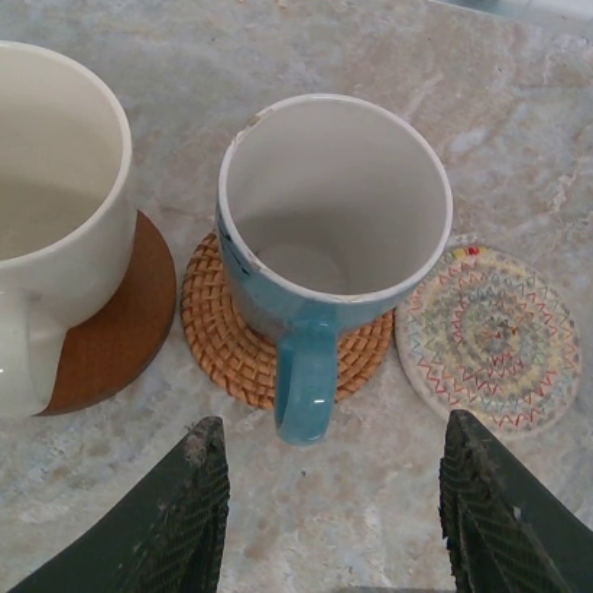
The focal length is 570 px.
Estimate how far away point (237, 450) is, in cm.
25.5
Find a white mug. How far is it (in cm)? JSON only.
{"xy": [0, 208], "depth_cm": 24.0}
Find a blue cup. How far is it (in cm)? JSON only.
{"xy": [334, 195], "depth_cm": 25.2}
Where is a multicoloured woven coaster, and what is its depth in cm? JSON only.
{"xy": [489, 346], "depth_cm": 29.9}
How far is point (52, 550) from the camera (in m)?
0.22
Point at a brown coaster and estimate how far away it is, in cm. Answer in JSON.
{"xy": [109, 350], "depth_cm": 24.9}
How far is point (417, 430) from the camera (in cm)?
27.7
